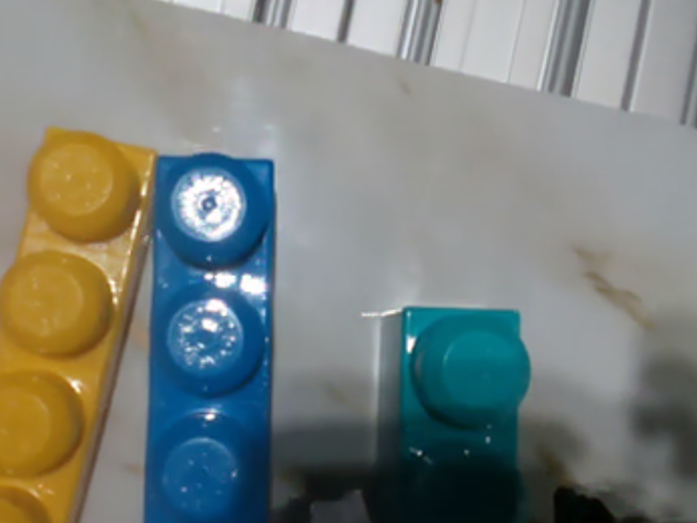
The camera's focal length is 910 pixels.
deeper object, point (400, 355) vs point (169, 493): point (400, 355)
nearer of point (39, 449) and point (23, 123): point (39, 449)
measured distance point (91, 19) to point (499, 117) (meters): 0.13
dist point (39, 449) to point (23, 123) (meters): 0.10
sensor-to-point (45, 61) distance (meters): 0.27
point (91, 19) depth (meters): 0.27
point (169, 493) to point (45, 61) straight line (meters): 0.14
